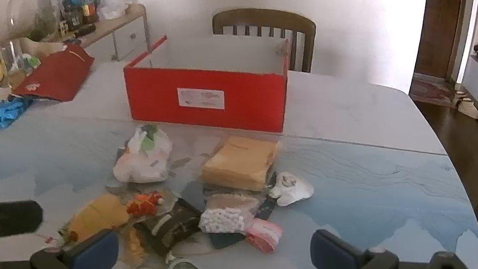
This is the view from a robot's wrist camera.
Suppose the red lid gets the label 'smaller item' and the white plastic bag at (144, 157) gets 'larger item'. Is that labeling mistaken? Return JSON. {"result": "yes"}
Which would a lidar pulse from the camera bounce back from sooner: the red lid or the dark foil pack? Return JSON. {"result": "the dark foil pack"}
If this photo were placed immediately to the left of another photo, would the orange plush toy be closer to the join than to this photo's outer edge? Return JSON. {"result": "no"}
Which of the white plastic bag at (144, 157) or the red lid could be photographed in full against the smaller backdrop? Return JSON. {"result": "the white plastic bag"}
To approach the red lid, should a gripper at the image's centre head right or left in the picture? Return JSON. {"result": "left"}
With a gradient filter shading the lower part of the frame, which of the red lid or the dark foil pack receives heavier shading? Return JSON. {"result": "the dark foil pack"}
